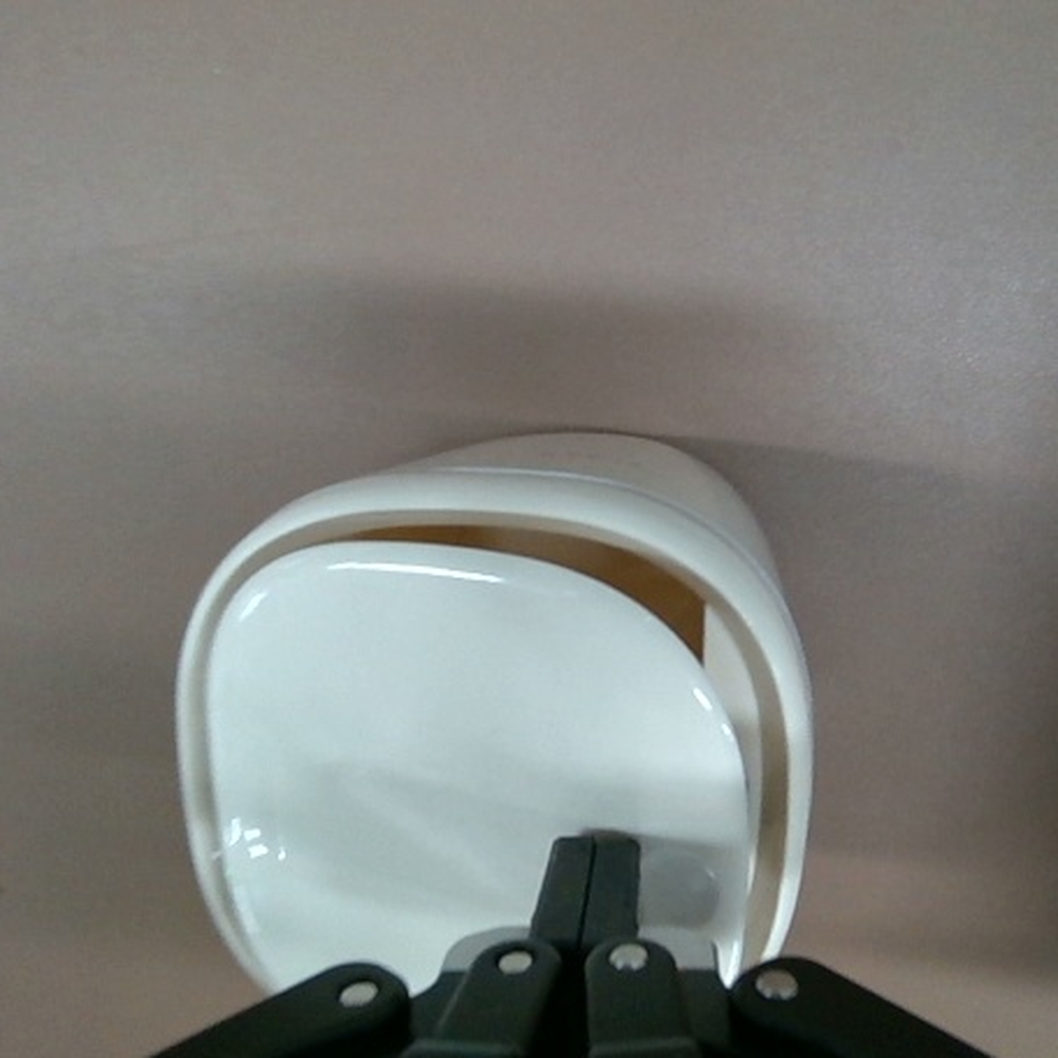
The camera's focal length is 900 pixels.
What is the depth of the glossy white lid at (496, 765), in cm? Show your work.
Physical span ~ 11.0 cm
Edge pixels: (186, 765), (743, 765)
Span in the image = 743 - 186 = 557 px
Depth = focal length * physical span / span in the image = 900 * 11.0 / 557 = 17.8 cm
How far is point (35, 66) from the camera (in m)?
0.283
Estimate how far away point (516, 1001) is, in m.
0.100
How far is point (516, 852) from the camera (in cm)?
17.5
